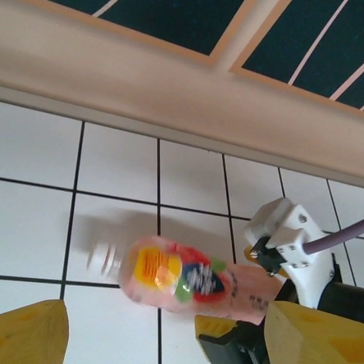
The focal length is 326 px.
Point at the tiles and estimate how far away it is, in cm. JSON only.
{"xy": [16, 238], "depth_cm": 31.5}
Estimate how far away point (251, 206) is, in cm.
44.7
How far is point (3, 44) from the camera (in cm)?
35.3
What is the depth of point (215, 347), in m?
0.25
